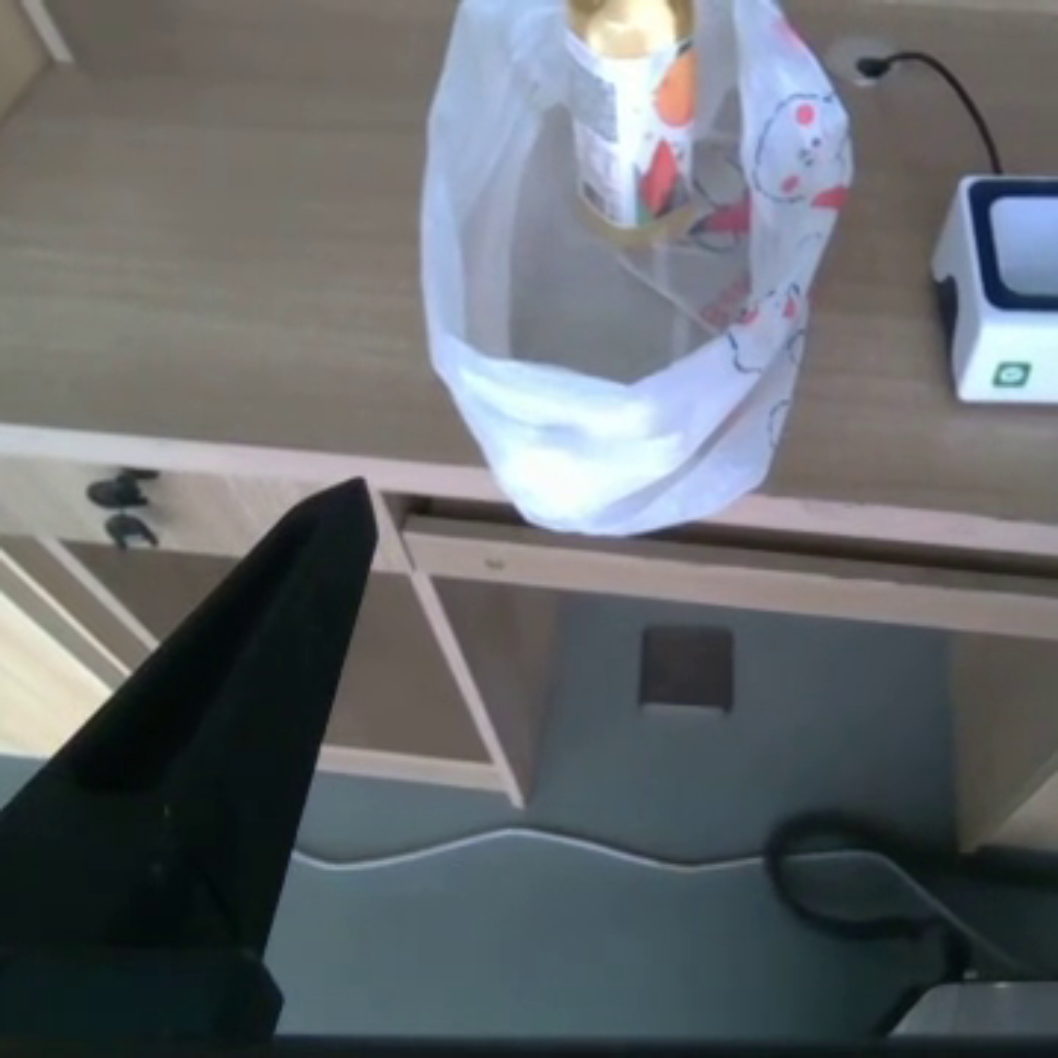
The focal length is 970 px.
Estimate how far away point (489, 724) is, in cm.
89.0
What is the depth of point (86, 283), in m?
0.566
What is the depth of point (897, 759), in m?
1.161
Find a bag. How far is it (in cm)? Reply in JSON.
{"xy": [615, 354], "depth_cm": 53.3}
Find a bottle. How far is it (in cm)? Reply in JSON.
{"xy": [656, 72], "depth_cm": 49.5}
